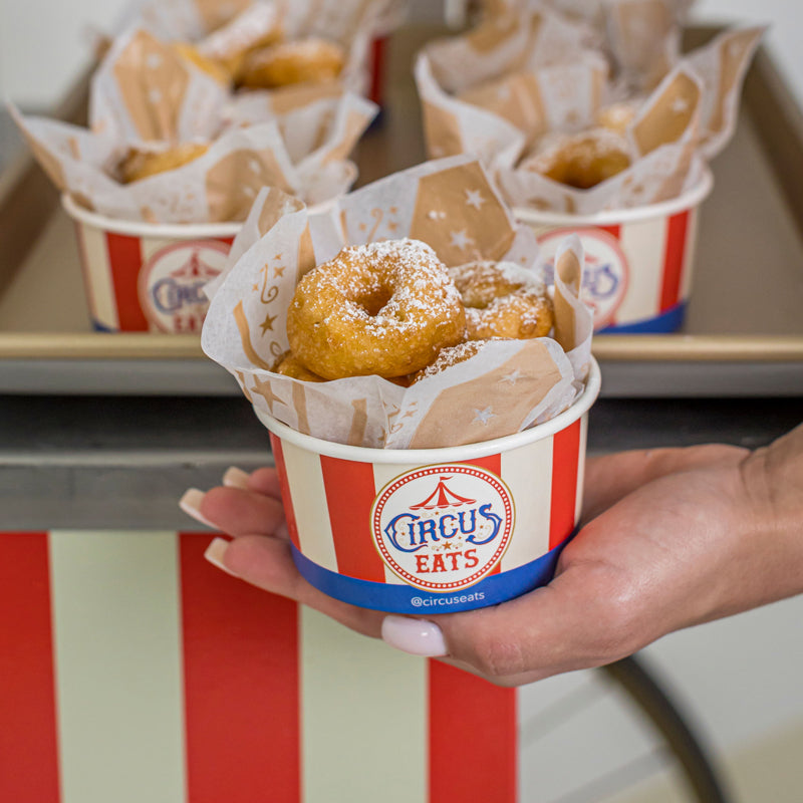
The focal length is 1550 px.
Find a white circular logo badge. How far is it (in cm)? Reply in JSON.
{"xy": [443, 525], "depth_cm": 43.5}
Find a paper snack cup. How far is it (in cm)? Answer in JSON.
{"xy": [433, 513], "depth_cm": 43.3}
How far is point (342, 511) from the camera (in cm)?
44.3
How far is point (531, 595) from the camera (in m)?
0.455
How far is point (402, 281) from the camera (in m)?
0.444
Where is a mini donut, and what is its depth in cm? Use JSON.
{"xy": [375, 311], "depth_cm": 46.2}
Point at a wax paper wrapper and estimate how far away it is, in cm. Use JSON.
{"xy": [376, 399], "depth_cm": 42.6}
